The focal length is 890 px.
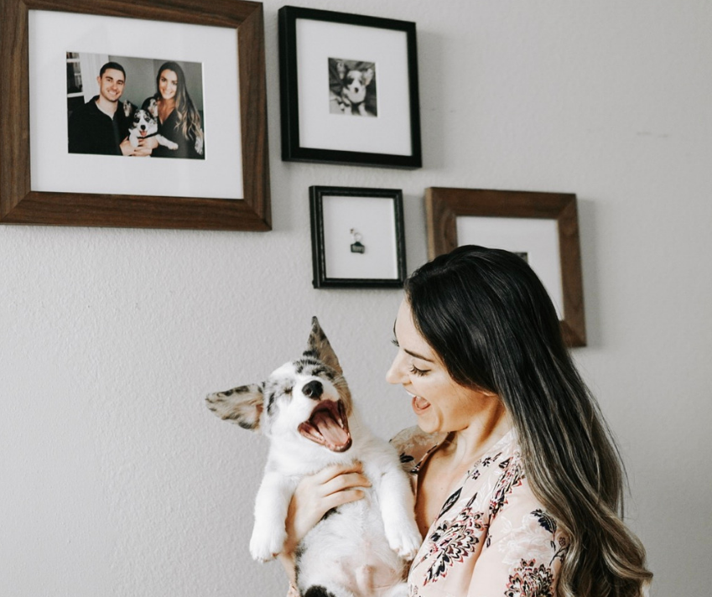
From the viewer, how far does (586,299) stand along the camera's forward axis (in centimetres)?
221

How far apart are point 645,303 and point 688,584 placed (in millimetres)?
704

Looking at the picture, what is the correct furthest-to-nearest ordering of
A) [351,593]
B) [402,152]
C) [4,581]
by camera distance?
[402,152] → [4,581] → [351,593]

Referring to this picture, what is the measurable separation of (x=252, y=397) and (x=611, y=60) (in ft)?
4.59

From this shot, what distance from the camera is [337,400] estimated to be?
1425 millimetres

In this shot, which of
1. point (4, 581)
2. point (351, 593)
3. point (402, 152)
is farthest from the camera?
point (402, 152)

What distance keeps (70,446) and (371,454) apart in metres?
0.60

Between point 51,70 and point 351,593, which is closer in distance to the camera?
point 351,593

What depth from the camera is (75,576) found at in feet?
5.49

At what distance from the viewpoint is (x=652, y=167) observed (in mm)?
2308

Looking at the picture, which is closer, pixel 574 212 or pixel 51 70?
pixel 51 70

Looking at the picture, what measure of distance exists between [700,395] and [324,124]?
1.20 m

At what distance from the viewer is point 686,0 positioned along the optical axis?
2376 mm

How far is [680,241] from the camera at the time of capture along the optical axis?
2.32 meters

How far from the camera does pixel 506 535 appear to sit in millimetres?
1225

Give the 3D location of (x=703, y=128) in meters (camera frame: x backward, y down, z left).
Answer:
(-2.36, -0.45, -0.91)

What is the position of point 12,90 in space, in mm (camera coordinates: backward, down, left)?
(-1678, -395, 649)

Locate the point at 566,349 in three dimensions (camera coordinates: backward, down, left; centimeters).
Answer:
(-140, 8, -33)

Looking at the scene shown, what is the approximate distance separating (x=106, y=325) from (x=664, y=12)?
64.8 inches

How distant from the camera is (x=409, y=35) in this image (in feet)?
6.71

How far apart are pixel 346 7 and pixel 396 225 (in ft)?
1.67

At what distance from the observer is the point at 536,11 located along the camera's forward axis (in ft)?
7.28
